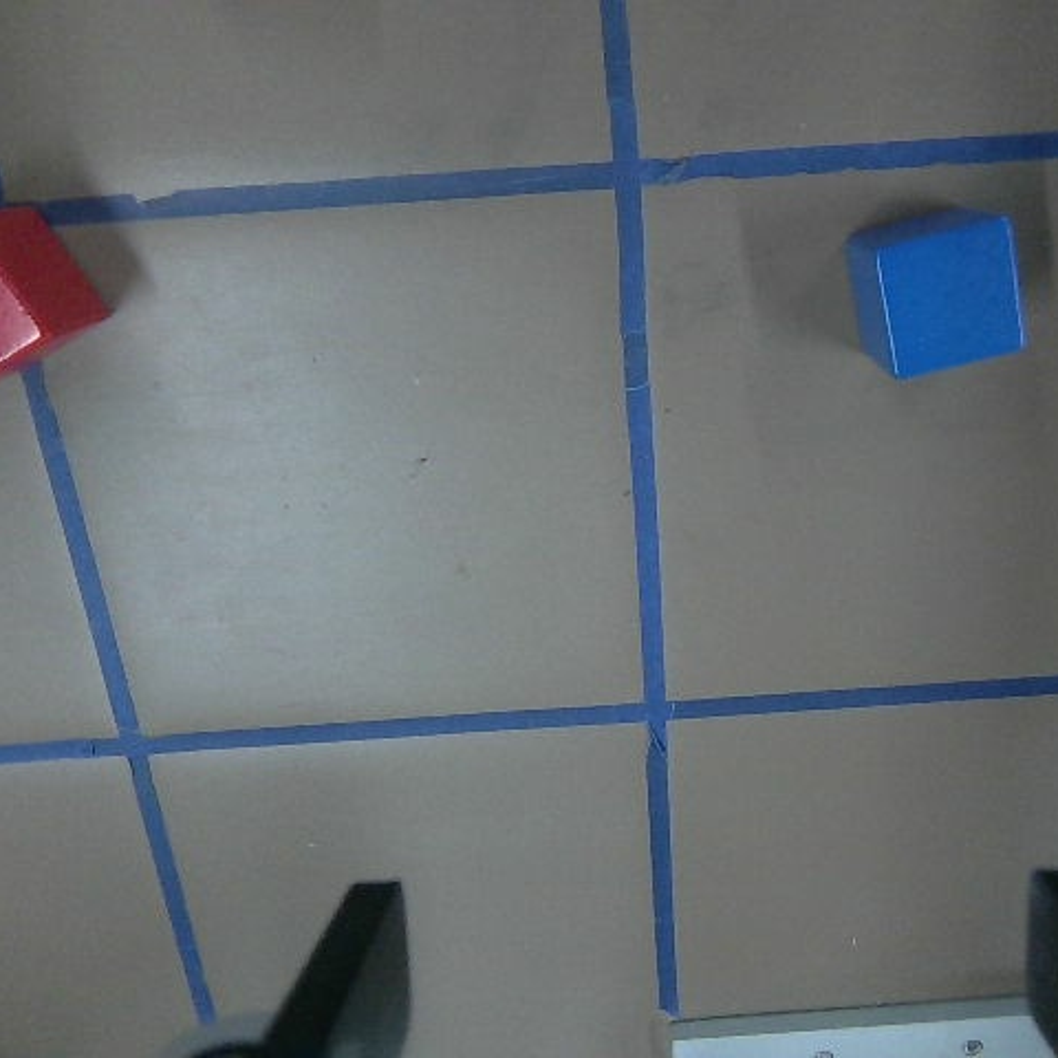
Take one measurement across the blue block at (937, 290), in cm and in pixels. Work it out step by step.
Physical span ~ 5.8 cm
Endpoints: (925, 216), (950, 366)
Apparent span = sqrt((950 - 925)**2 + (366 - 216)**2) = 152 px
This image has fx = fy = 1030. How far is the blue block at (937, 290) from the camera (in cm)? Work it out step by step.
Depth = focal length * physical span / apparent span = 1030 * 5.8 / 152 = 39.3 cm
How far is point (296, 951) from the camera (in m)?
0.526
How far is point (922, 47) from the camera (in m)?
0.384
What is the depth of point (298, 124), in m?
0.387
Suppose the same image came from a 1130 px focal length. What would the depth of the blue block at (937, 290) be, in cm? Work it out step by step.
Depth = focal length * physical span / apparent span = 1130 * 5.8 / 152 = 43.1 cm
